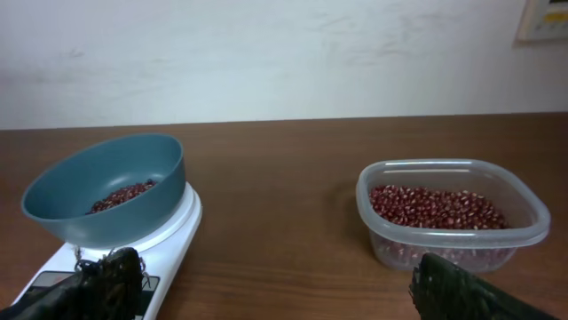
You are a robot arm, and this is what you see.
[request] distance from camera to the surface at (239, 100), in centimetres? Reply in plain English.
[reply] The surface at (239, 100) sits 63.4cm from the camera.
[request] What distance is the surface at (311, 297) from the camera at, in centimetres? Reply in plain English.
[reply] In this image, the depth of the surface at (311, 297) is roughly 28.3cm.
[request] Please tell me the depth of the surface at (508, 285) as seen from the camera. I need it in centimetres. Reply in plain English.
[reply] The distance from the camera to the surface at (508, 285) is 27.4cm.
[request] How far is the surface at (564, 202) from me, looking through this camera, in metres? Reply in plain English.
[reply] In camera coordinates, the surface at (564, 202) has a depth of 0.359m.
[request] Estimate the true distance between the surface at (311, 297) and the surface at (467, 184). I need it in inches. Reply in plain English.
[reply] The Euclidean distance from the surface at (311, 297) to the surface at (467, 184) measures 8.5in.
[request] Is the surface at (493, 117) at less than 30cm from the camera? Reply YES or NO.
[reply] NO
